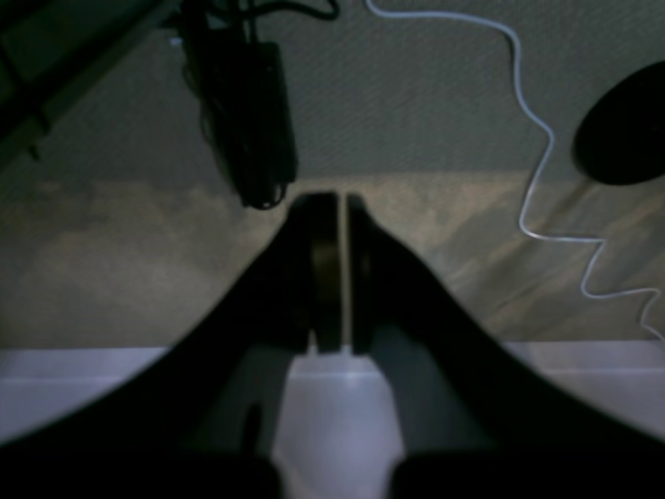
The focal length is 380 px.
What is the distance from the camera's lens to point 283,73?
562mm

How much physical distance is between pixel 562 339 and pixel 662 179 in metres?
0.564

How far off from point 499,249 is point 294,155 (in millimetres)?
499

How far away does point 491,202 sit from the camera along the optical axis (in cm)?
74.3

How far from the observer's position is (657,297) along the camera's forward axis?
3.184ft

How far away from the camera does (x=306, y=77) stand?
1.883 feet

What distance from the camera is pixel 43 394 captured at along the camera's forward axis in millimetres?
1112

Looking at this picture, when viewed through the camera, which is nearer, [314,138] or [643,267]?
[314,138]

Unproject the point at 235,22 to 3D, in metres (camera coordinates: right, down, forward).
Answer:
(-0.124, -0.290, 0.487)

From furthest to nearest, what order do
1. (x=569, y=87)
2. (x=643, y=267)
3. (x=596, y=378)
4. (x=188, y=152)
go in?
1. (x=596, y=378)
2. (x=643, y=267)
3. (x=188, y=152)
4. (x=569, y=87)

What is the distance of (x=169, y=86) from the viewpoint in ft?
1.953

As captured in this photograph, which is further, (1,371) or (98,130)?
(1,371)

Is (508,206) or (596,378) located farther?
(596,378)

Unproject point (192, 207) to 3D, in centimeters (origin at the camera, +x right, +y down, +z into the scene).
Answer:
(-28.0, -8.4, 76.4)

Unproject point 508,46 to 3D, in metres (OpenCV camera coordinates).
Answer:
(0.256, -0.297, 0.547)

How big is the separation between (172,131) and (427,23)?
0.436 metres

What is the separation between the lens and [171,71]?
0.580 metres

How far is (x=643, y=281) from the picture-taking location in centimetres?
92.2

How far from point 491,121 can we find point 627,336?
2.973 ft

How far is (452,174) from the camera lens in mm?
699

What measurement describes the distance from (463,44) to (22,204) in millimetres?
854

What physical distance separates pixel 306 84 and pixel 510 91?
32.2cm

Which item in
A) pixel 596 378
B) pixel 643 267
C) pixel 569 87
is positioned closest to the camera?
pixel 569 87
